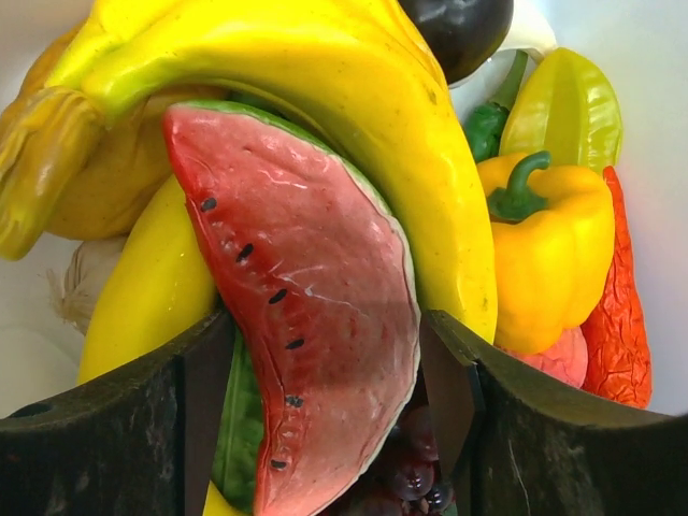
farther from lens, the spot at pixel 175,134 or the spot at pixel 544,399 ... The spot at pixel 175,134
spatial distance the spot at pixel 175,134 to the spot at pixel 544,399 ... 0.103 m
est. distance the spot at pixel 311,189 to the spot at pixel 633,254 ... 0.208 m
the spot at pixel 10,400 vs the spot at pixel 219,390 farther ... The spot at pixel 10,400
camera range to the spot at pixel 633,254 ... 0.251 m
the spot at pixel 133,449/the spot at pixel 311,189 closer to camera ... The spot at pixel 133,449
true distance the spot at pixel 10,400 to the spot at pixel 219,390 ... 0.139 m
